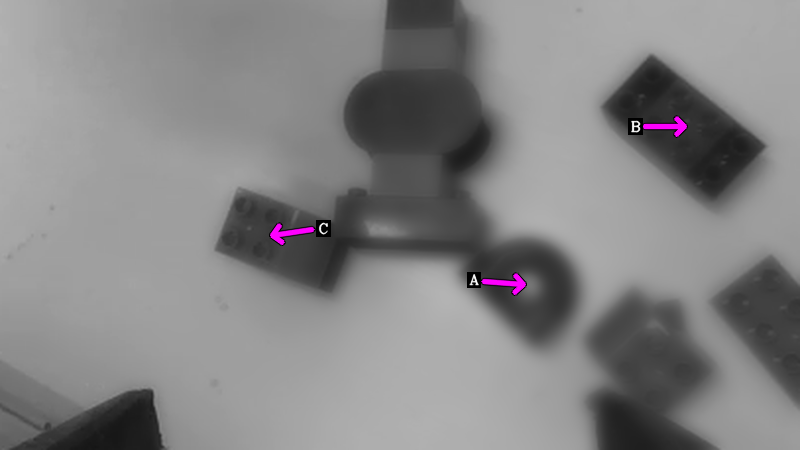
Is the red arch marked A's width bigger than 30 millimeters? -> Yes.
